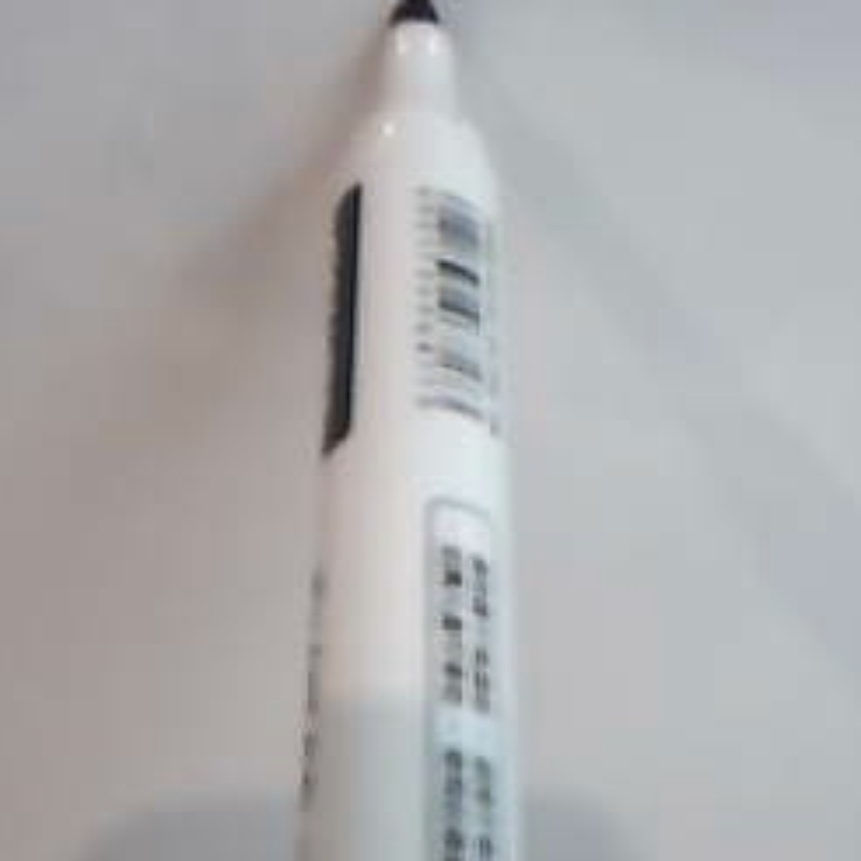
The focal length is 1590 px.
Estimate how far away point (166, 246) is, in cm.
18.2
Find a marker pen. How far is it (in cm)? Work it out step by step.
Pixel: (411, 754)
Edges: (306, 733), (516, 733)
Apparent size = 516 − 306 = 210 px
Physical size ≈ 1.5 cm
Distance from the camera = focal length × physical size ÷ apparent size = 1590 × 1.5 ÷ 210 = 11.4 cm
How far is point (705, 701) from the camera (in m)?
0.20
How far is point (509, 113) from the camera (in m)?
0.16
